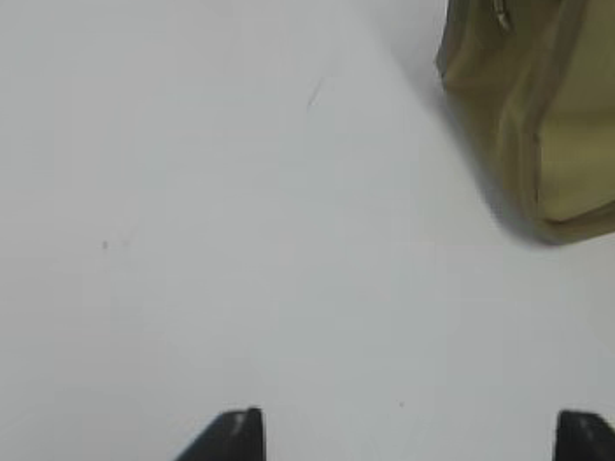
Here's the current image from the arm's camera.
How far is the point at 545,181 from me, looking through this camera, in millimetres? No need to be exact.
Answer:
about 415 millimetres
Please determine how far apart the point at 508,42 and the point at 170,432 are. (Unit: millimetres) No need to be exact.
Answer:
about 257 millimetres
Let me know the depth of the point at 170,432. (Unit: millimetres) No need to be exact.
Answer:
about 380 millimetres
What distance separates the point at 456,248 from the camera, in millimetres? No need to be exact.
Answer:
about 440 millimetres
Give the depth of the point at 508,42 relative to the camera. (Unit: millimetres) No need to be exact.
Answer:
about 447 millimetres
